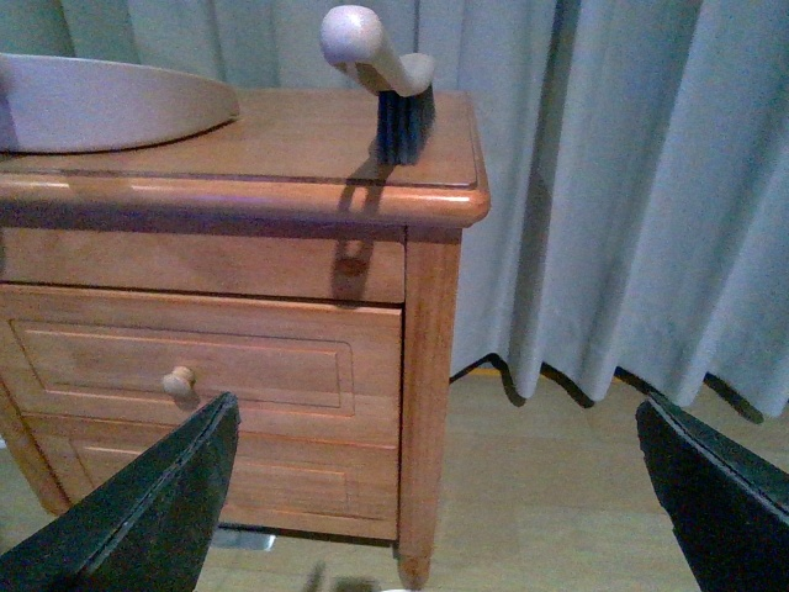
To pass between the drawer knob at (176, 382) and the brush at (401, 116) without going around either, which side of the drawer knob at (176, 382) should the fingers skim past, left or right?
right
If a robot correctly reported which side of the brush at (401, 116) the drawer knob at (176, 382) is on, what did it report, left or right?
left
A horizontal line sweeps down the photo from the top edge. Which of the drawer knob at (176, 382) or the wooden nightstand at (244, 258) does it touch first?
the wooden nightstand
Would a rule saying the gripper must be to the left of the wooden nightstand at (244, 258), in the camera's view, be satisfied?
no
If air were blown at the wooden nightstand at (244, 258) from the outside inward toward the photo's middle, which way would the wooden nightstand at (244, 258) be pushed, left or right?
right
